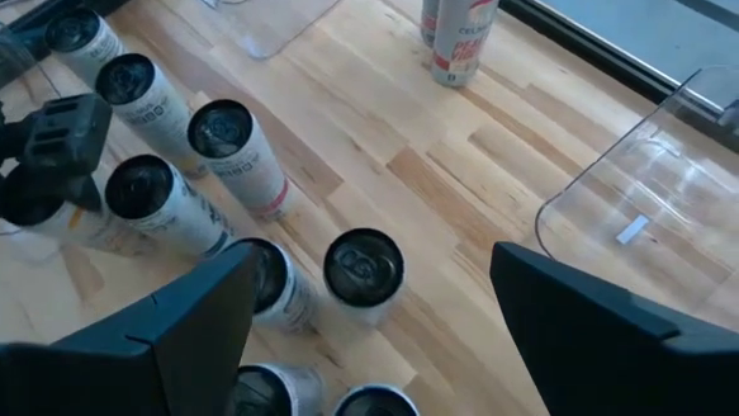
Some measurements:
Prompt: With y measured upward from the image's bottom edge, is the y of the white can @ column 84, row 42 less than the y of the soda can @ column 224, row 135?
Response: no

Prompt: Seen from the camera, does reaching the soda can @ column 224, row 135 from its right put the hand between the white can @ column 84, row 42 and the soda can @ column 224, row 135?
Response: no

Prompt: To line the soda can @ column 224, row 135 up vertically with the white can @ column 84, row 42 in the picture, must the soda can @ column 224, row 135 slide to the left?
Response: yes

